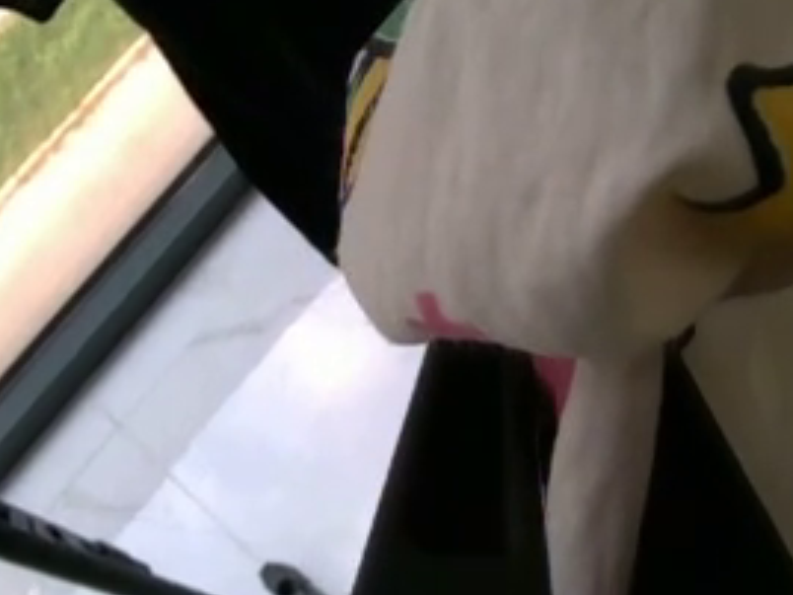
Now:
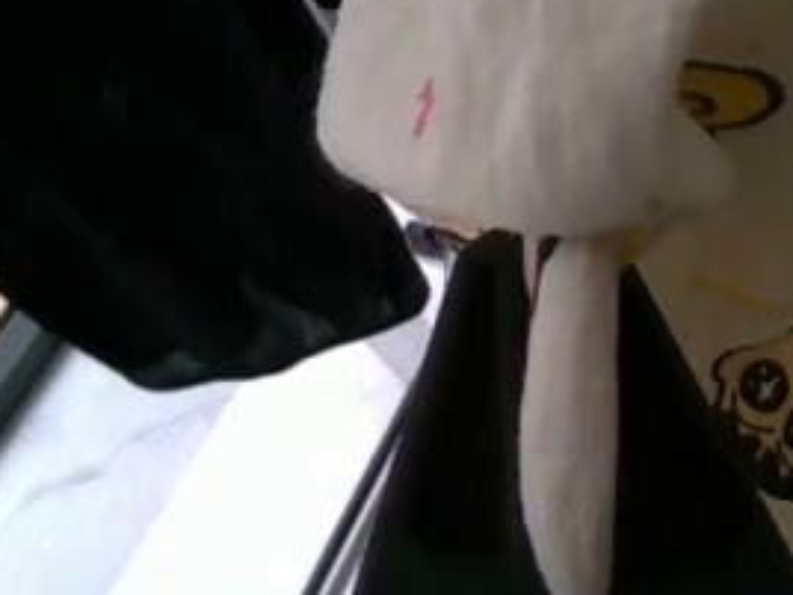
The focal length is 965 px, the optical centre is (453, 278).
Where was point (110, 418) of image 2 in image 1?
[276, 281]
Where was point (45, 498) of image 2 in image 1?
[211, 343]
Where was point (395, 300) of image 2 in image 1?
hidden
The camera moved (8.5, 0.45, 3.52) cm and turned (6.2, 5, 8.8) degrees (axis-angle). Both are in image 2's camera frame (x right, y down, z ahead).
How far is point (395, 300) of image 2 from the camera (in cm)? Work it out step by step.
Same point in image 1: hidden, so can't triangulate
Estimated depth ~ 74.7 cm
